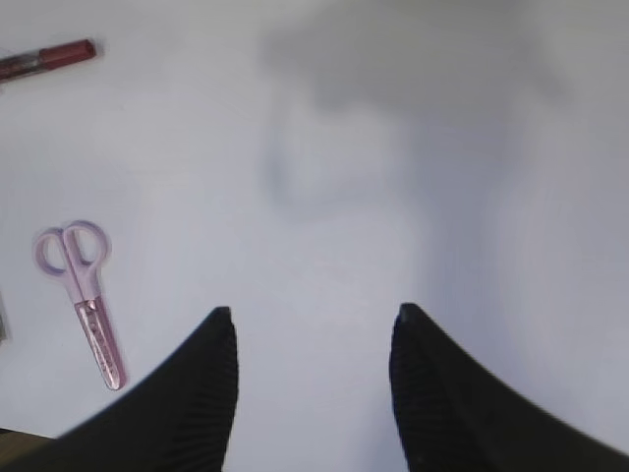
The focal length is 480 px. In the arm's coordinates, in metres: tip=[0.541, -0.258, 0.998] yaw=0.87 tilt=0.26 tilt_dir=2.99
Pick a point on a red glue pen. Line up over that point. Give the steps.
Red glue pen: pixel (49, 57)
Where the gripper would land: (348, 194)
Offset right in the image ≈ -0.196 m
Offset up in the image ≈ 0.088 m
Image right, in the arm's axes = (cos(yaw), sin(yaw)) = (cos(0.87), sin(0.87)) = (0.645, 0.764)
Image up, in the arm's axes = (-sin(yaw), cos(yaw)) = (-0.764, 0.645)
Move = offset right × image right + offset up × image up = -0.196 × (0.645, 0.764) + 0.088 × (-0.764, 0.645) = (-0.194, -0.093) m
Target = tip + move = (0.541, -0.258) + (-0.194, -0.093) = (0.347, -0.351) m
Length of the move = √((-0.194)² + (-0.093)²) = 0.215 m
Lined up already (within 0.02 m)? 0.215 ≥ 0.02, so no
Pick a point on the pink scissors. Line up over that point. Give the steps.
Pink scissors: pixel (84, 294)
Where the gripper would land: (348, 194)
Offset right in the image ≈ -0.186 m
Offset up in the image ≈ -0.073 m
Image right, in the arm's axes = (cos(yaw), sin(yaw)) = (cos(0.87), sin(0.87)) = (0.645, 0.764)
Image up, in the arm's axes = (-sin(yaw), cos(yaw)) = (-0.764, 0.645)
Move = offset right × image right + offset up × image up = -0.186 × (0.645, 0.764) + (-0.073) × (-0.764, 0.645) = (-0.064, -0.189) m
Target = tip + move = (0.541, -0.258) + (-0.064, -0.189) = (0.477, -0.447) m
Length of the move = √((-0.064)² + (-0.189)²) = 0.200 m
Lined up already (within 0.02 m)? 0.200 ≥ 0.02, so no
